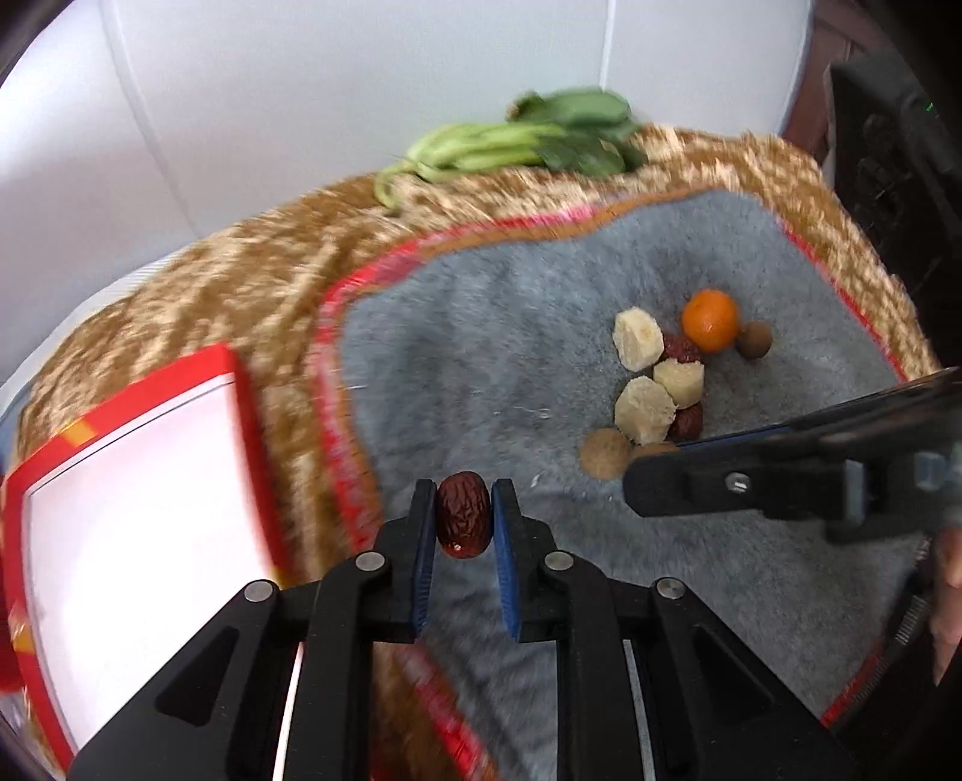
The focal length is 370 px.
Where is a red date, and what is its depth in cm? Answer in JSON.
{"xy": [462, 521], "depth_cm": 10.9}
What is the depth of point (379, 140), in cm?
24.5
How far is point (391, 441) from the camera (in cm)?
15.3
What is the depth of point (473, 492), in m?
0.114
